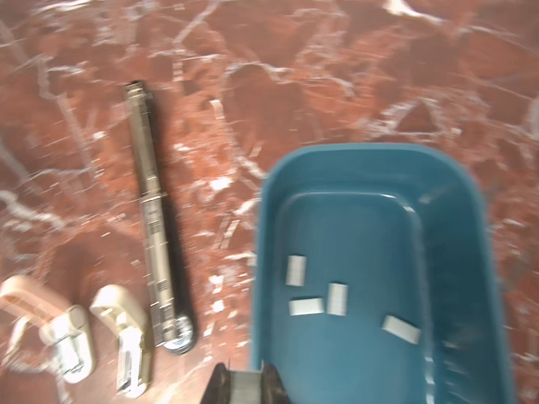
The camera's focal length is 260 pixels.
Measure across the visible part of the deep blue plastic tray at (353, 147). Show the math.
True size ≈ 16.5 cm
Edges: (254, 299), (500, 299)
Apparent size = 500 − 254 = 246 px
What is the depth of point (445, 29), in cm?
29.7
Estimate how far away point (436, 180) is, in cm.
20.9
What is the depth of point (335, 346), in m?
0.23
